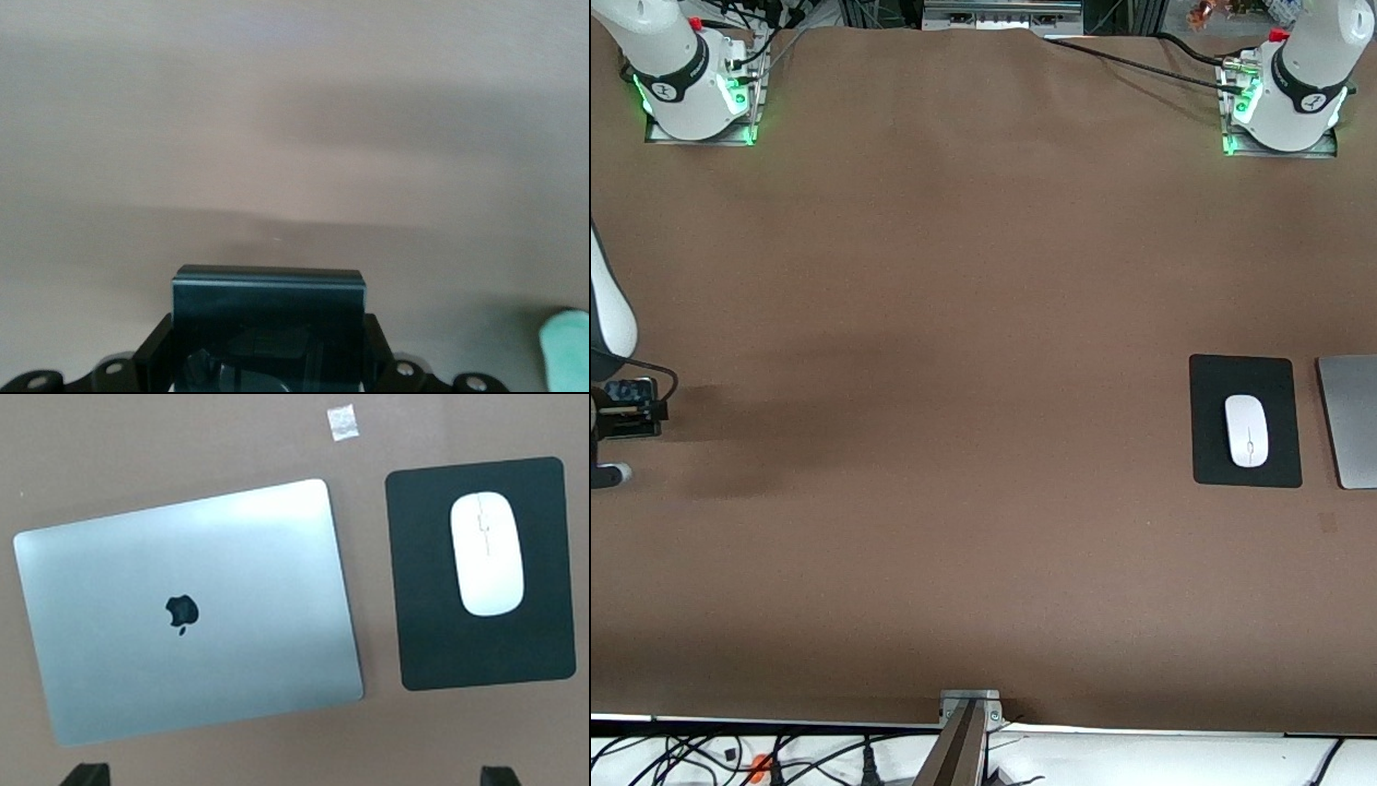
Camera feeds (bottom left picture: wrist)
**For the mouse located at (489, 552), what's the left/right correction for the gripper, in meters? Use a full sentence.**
Taken left-right from the claw, the mouse located at (489, 552) is located 0.15 m to the right.

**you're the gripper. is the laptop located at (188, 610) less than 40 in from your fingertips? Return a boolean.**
true

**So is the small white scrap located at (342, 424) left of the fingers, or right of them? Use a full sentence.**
Compared with the jaws, the small white scrap located at (342, 424) is off to the right.

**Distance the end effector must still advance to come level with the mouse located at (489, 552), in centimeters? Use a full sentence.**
To be level with the mouse located at (489, 552), the gripper must still advance 42 cm.

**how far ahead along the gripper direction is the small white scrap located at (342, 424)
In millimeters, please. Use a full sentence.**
Measured along the approach axis, the fingertips are short of the small white scrap located at (342, 424) by 426 mm.

